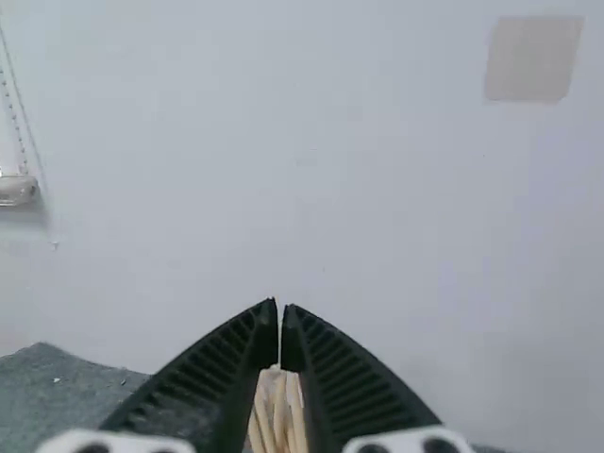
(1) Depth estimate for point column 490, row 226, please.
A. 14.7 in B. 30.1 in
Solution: A
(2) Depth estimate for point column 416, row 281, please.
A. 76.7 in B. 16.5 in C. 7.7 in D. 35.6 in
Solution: B
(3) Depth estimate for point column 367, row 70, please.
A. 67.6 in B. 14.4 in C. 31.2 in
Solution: B
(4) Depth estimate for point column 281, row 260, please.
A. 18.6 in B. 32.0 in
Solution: A
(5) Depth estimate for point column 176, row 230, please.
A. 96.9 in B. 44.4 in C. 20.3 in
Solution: C
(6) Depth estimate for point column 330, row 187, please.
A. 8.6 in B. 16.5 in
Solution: B
